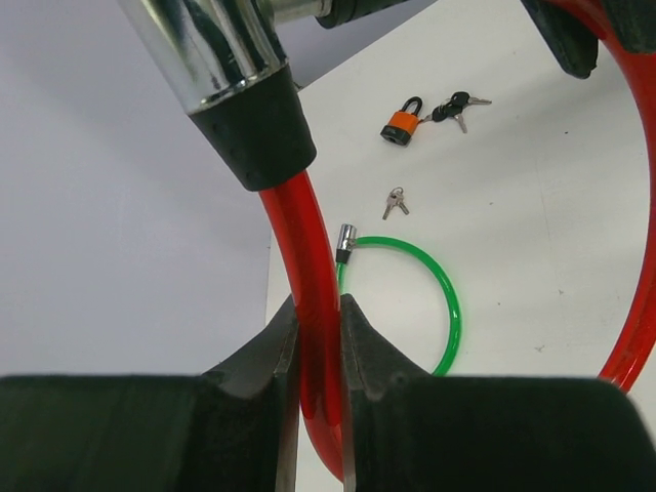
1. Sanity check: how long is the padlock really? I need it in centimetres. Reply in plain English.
around 7.7 cm
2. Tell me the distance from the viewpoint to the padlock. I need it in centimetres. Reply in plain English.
57.4 cm.
